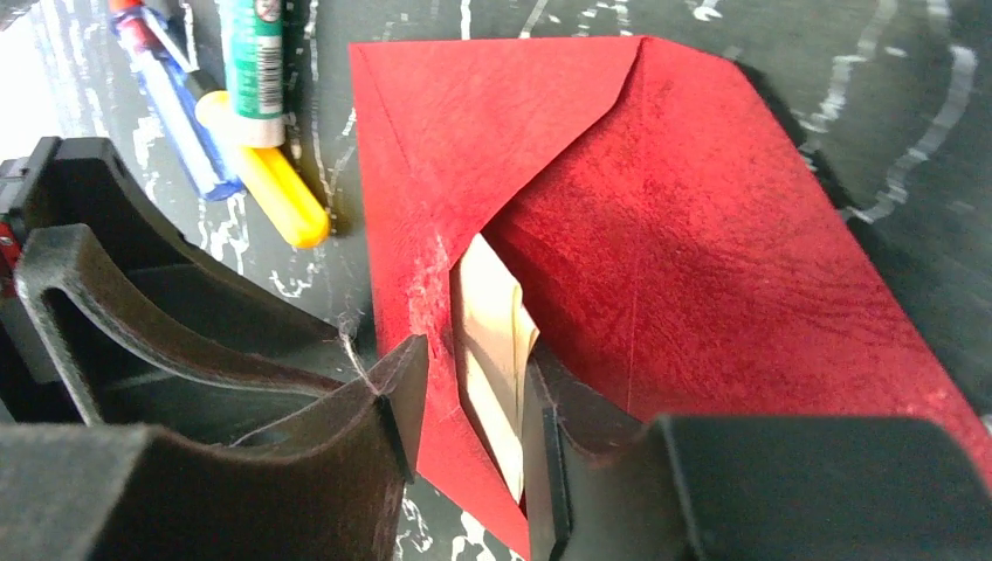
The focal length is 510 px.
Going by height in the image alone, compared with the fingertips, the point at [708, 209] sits higher.
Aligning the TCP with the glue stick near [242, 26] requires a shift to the left.
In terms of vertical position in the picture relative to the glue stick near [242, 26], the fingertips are further down.
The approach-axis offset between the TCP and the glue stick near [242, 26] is 10 cm.
